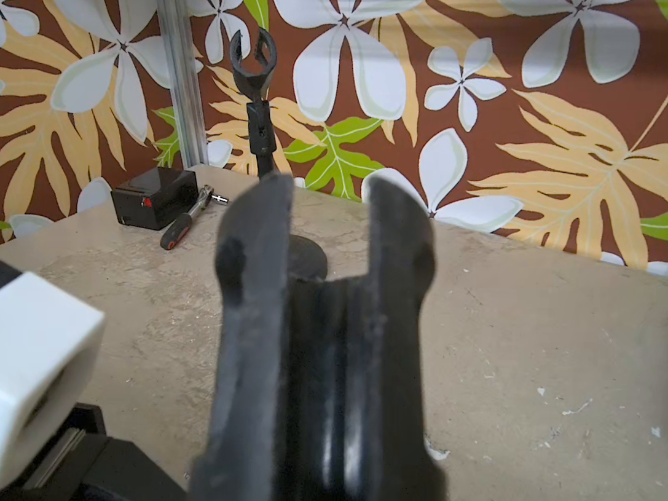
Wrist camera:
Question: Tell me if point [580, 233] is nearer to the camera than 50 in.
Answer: Yes.

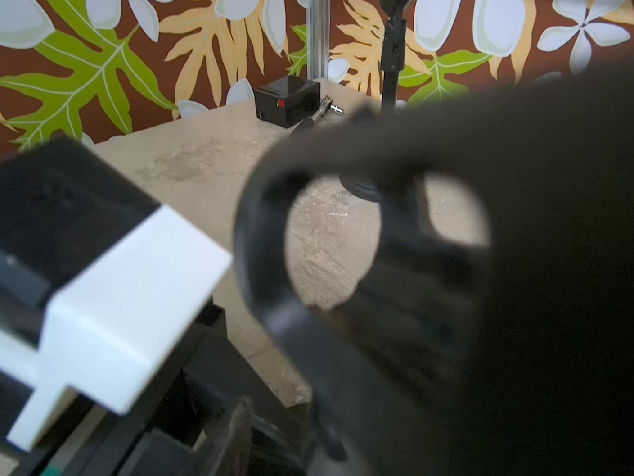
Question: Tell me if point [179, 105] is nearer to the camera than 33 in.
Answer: Yes.

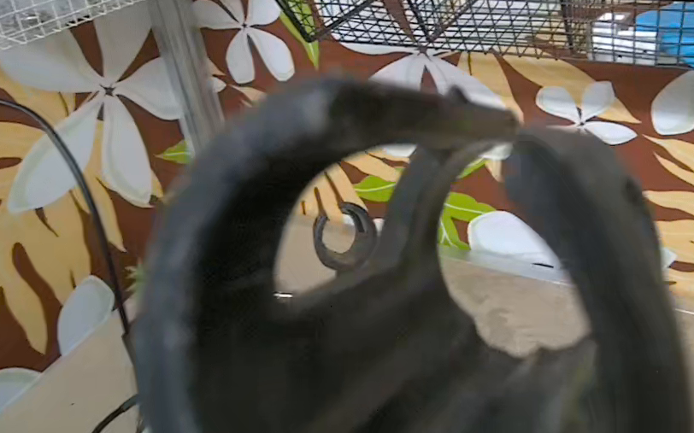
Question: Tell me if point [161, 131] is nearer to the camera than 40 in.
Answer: Yes.

